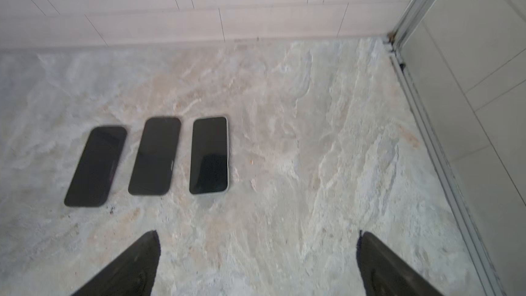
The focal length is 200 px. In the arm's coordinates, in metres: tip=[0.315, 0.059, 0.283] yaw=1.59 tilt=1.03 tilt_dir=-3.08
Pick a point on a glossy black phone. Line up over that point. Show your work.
Glossy black phone: at (208, 176)
Going straight down, the gripper lands at: (263, 259)
Gap right in the picture ≈ -0.100 m
Gap up in the picture ≈ 0.125 m
Picture right, in the arm's axes = (cos(yaw), sin(yaw)) = (cos(1.59), sin(1.59)) = (-0.019, 1.000)
Picture up, in the arm's axes = (-sin(yaw), cos(yaw)) = (-1.000, -0.019)
Move = gap right · picture right + gap up · picture up = -0.100 · (-0.019, 1.000) + 0.125 · (-1.000, -0.019) = (-0.123, -0.102) m
Target = tip + move = (0.315, 0.059) + (-0.123, -0.102) = (0.192, -0.043) m
Length of the move = √((-0.123)² + (-0.102)²) = 0.160 m
Already lined up (within 0.02 m)? 0.160 ≥ 0.02, so no
